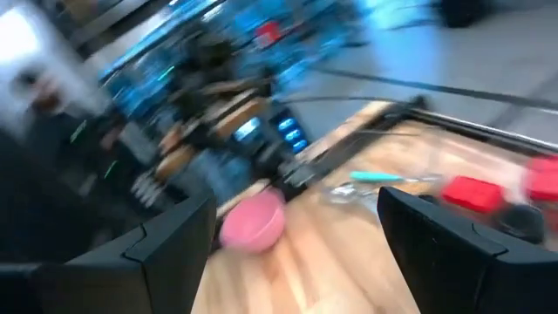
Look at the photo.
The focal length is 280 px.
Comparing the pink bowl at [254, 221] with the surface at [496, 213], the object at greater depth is the pink bowl at [254, 221].
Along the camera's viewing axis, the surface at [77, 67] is 9.8 feet out.
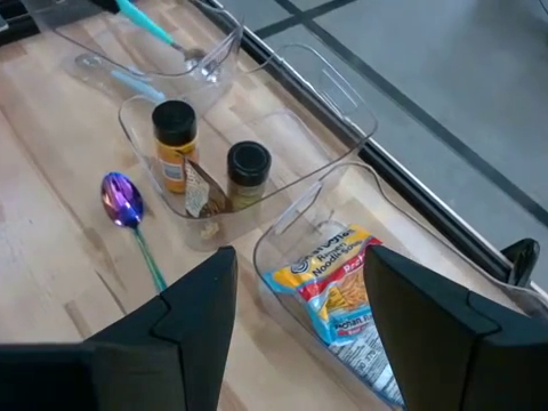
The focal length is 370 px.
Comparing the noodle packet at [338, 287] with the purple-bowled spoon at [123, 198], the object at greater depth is the purple-bowled spoon.
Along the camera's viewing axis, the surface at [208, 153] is 1.6 feet out.
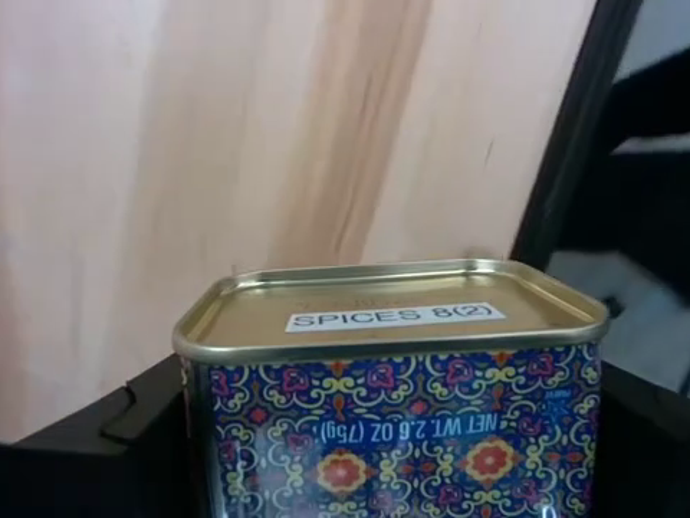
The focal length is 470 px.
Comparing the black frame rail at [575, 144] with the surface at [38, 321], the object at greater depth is the black frame rail at [575, 144].
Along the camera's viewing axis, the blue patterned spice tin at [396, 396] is 0.2 feet out.
